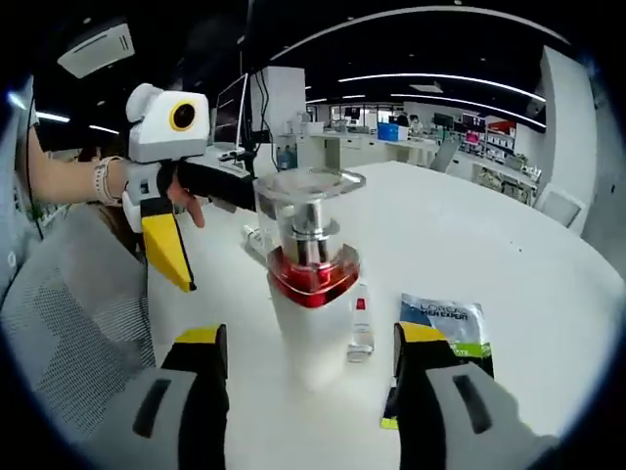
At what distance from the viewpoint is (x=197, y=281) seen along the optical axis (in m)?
0.26

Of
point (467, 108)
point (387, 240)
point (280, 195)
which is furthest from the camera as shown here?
point (467, 108)

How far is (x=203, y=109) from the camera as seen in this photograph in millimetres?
141

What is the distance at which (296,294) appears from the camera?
0.08 metres

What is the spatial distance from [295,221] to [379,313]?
0.18m

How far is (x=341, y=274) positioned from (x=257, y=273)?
0.21m

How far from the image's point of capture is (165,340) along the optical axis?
169 mm

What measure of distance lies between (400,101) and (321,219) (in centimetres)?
631.4

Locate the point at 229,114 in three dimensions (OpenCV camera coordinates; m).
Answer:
(-0.273, -0.403, 0.566)

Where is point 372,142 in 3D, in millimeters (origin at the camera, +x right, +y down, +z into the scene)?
(795, -1201, 2420)

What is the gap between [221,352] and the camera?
0.08 m

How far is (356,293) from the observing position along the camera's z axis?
0.658 feet

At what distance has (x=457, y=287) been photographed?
0.22 meters

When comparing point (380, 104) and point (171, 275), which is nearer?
point (171, 275)

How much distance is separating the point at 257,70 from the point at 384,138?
339.9 centimetres

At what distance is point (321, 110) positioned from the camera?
5119mm

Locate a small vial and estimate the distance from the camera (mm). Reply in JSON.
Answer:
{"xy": [362, 333], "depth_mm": 161}

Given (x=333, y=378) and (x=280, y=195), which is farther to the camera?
(x=333, y=378)
